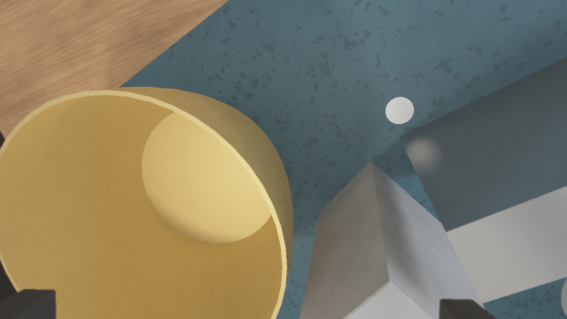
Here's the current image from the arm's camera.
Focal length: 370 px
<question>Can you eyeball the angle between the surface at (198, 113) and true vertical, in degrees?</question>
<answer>1 deg</answer>
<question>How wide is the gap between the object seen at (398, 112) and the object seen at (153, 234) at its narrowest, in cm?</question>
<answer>9cm</answer>
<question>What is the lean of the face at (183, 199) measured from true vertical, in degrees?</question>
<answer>90 deg</answer>
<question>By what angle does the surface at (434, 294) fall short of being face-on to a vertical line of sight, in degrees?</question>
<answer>90 deg</answer>
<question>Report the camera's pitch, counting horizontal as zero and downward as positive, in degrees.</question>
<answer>70 deg</answer>
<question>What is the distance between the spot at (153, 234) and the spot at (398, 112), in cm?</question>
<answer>25cm</answer>
